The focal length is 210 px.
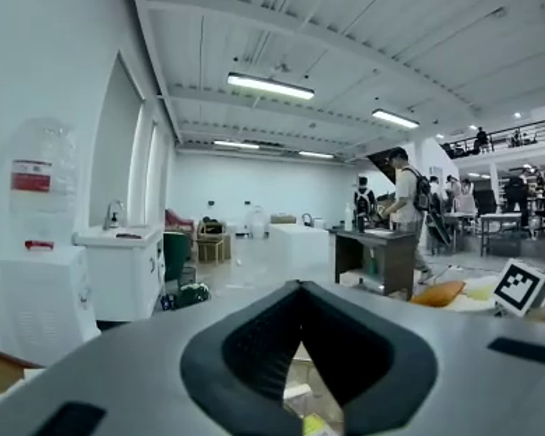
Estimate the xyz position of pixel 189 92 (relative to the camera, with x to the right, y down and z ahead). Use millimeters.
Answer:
(-1553, -2171, 3254)

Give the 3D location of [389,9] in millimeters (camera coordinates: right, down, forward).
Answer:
(1141, -2046, 1257)

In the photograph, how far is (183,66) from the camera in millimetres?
2589

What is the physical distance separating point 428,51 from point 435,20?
56.9 cm

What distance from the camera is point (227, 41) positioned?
2042 mm

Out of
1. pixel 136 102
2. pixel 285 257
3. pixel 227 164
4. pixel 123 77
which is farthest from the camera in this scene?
pixel 227 164

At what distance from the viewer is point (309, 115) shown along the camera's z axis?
3.967m

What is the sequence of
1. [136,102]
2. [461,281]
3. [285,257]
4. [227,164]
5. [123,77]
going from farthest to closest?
[227,164], [285,257], [136,102], [123,77], [461,281]

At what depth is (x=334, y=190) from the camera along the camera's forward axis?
5.418 metres

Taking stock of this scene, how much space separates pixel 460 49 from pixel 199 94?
417.1 cm

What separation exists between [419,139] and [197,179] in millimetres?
5536

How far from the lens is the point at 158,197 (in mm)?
4427

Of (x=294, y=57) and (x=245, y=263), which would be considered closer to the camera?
(x=294, y=57)

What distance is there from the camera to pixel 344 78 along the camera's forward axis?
2.709 metres

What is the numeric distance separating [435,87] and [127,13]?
14.025ft

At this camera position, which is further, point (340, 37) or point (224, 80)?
point (224, 80)

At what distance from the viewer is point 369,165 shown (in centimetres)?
550.4

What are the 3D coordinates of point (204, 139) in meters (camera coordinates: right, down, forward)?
(-1.710, -1.893, 4.871)

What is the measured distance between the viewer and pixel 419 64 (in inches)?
79.92

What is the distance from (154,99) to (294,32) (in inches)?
104.61

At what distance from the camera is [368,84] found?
109.26 inches

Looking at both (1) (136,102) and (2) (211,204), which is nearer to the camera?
(1) (136,102)

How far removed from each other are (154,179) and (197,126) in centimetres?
164.3
